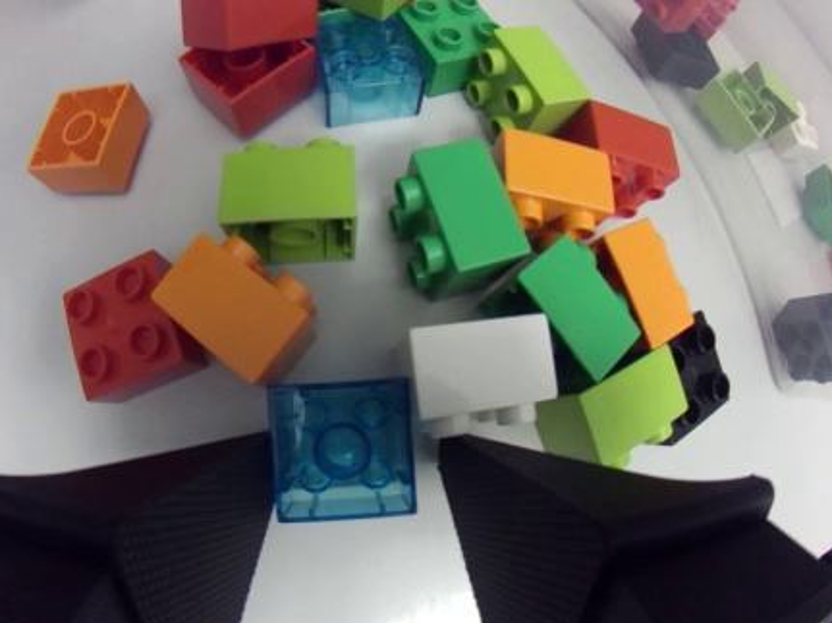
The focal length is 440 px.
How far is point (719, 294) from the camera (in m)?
0.130
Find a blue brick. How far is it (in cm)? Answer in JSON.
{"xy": [340, 423], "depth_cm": 9.6}
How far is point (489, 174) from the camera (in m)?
0.097
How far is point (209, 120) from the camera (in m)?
0.130
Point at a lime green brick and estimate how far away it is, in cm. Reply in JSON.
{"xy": [290, 184], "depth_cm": 9.4}
